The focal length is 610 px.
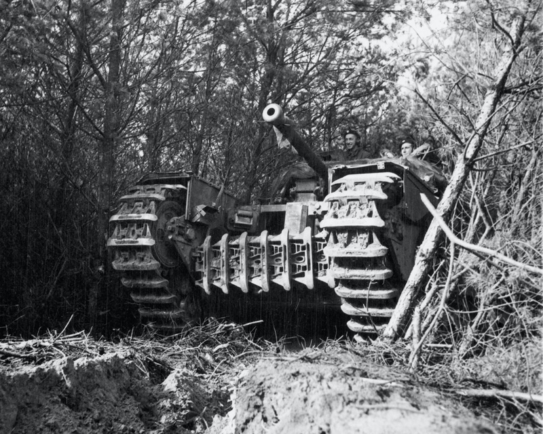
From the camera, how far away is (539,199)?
419 centimetres

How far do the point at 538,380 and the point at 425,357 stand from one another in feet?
2.43

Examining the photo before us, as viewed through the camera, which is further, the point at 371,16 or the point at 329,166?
the point at 371,16

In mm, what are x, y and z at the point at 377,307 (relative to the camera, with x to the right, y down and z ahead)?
(1006, 858, 5781)

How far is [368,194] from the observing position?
18.1 feet

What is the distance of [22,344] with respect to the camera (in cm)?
388

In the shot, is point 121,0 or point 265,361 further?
point 121,0

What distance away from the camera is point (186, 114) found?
10039mm

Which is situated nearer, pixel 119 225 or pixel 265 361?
pixel 265 361

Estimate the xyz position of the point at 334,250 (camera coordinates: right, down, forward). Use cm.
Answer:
(57, 31, 557)

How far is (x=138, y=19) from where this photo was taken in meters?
7.76

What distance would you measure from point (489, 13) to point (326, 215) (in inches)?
90.5

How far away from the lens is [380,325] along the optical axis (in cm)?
584

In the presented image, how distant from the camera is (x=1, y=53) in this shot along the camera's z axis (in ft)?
21.9

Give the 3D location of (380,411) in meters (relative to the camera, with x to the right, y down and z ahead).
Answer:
(0.43, 0.77, 2.43)

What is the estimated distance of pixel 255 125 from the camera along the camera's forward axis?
1111 cm

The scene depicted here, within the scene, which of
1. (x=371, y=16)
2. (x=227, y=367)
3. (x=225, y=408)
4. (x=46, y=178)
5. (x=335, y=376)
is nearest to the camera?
(x=335, y=376)

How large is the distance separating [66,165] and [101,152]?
0.48 metres

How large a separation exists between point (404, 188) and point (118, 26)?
13.1ft

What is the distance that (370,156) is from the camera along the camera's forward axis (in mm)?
8727

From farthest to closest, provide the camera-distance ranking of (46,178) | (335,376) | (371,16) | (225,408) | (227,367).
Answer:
(371,16) → (46,178) → (227,367) → (225,408) → (335,376)

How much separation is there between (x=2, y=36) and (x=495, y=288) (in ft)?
18.9

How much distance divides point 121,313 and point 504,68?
5767mm
